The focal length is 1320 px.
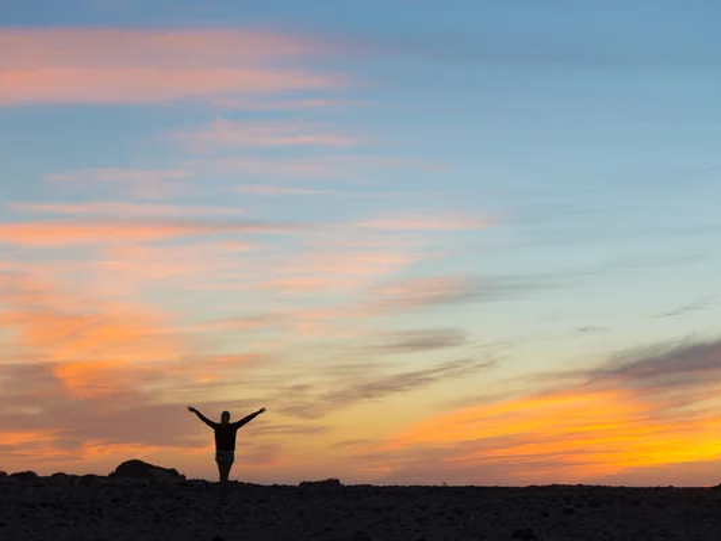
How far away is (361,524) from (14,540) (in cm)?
928

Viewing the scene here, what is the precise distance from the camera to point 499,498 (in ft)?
134

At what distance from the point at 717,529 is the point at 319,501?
11564mm

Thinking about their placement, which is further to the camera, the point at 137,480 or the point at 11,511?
the point at 137,480

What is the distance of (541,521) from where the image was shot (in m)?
37.2

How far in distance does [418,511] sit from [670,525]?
714 cm

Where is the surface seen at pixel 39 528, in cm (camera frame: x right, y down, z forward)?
(-837, 673, 3455)

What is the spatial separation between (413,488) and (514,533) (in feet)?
27.7

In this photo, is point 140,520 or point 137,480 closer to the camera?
point 140,520

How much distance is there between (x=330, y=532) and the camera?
116 ft

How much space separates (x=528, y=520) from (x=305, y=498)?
23.2ft

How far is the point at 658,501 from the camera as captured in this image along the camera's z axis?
132 feet

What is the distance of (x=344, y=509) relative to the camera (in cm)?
3838

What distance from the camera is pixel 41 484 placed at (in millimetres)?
40816

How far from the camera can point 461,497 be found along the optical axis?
41.2 metres

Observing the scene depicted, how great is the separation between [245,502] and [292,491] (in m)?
2.72

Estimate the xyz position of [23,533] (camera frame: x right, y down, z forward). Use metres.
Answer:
(-8.64, 6.75, 33.96)

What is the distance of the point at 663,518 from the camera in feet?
124

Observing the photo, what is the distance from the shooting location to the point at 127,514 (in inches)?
1441

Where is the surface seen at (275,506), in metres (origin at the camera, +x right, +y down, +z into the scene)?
(-2.49, 6.91, 38.65)
